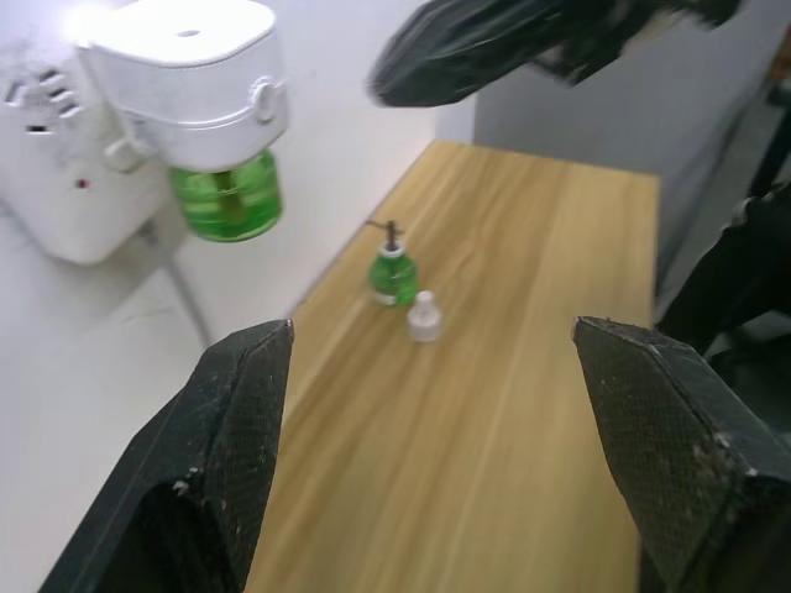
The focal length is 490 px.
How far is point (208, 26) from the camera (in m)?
0.17
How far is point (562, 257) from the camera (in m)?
0.49
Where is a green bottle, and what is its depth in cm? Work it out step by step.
Position in the image: (229, 206)
Edges: (180, 209), (279, 191)
Size in pixels = sqrt((279 - 180)^2 + (209 - 191)^2) = 101 px
Physical size: about 4.1 cm
Depth = focal length * physical size / size in pixels = 490 * 4.1 / 101 = 19.9 cm
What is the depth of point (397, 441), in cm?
34.0
